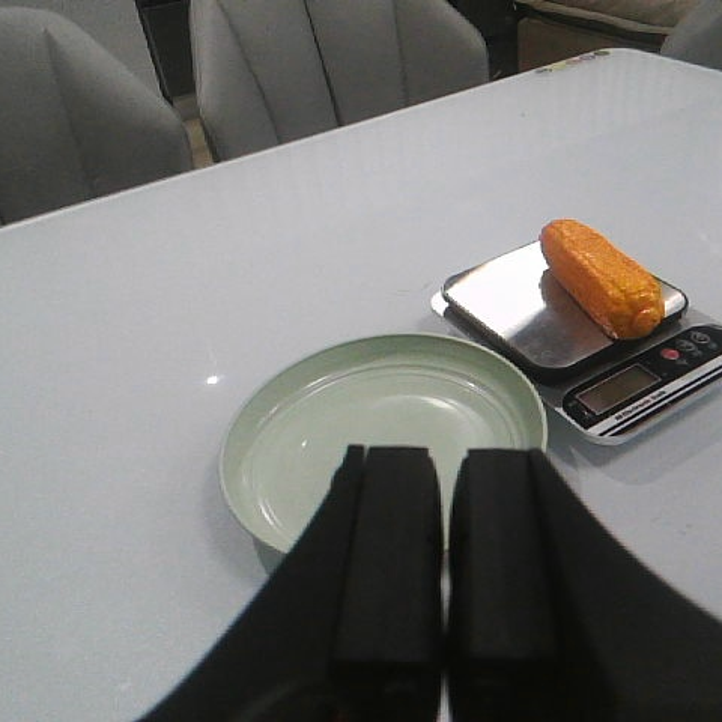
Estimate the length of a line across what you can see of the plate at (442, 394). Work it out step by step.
Real size ≈ 19.5 cm
Opposite edges: (221, 468), (538, 396)
Size in the image = √((538 - 221)² + (468 - 396)²) = 325 px
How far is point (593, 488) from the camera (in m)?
0.44
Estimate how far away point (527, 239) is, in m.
0.68
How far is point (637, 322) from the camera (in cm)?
46.9
